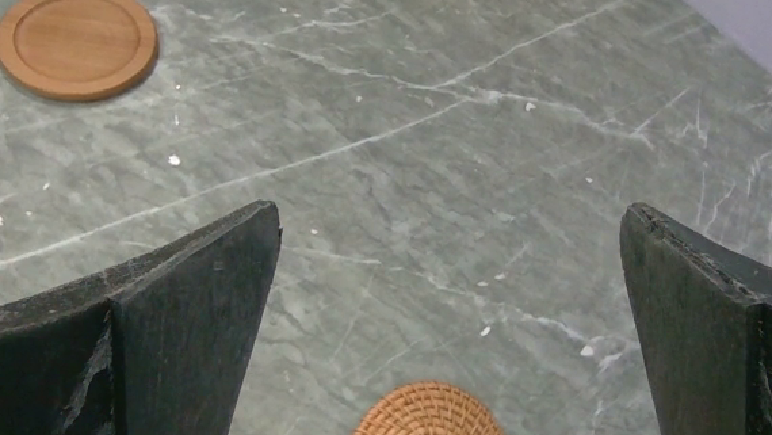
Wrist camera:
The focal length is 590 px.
### For the woven coaster at column 430, row 430, the stationary target, which direction must the orange-brown coaster at column 75, row 38 be moved horizontally in the image?
right

### After the gripper moves 2.3 centimeters in its pointing direction, are the fingertips beyond the point level with the woven coaster at column 430, row 430? True or false?
true

### To place the woven coaster at column 430, row 430 at the orange-brown coaster at column 75, row 38, would a person move it down or up in the picture?
up

